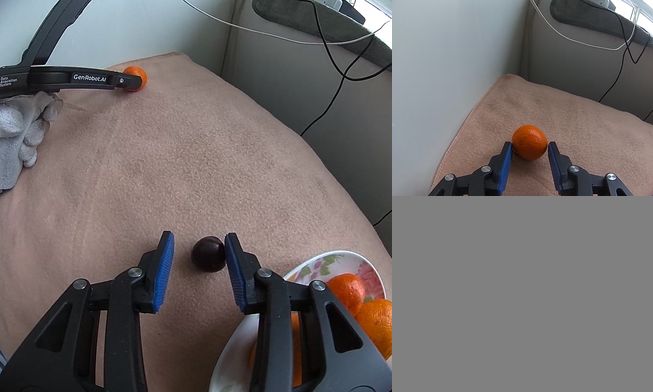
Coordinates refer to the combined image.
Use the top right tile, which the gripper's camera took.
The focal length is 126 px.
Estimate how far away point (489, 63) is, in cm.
16.0
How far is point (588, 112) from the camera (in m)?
0.190
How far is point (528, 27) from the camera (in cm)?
26.6
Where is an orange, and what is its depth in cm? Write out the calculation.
Pixel: (529, 142)
Endpoints: (514, 132), (544, 152)
Apparent size = √((544 − 514)² + (152 − 132)²) = 36 px
Real size ≈ 3.5 cm
Depth = focal length × real size ÷ apparent size = 126 × 3.5 ÷ 36 = 12.2 cm
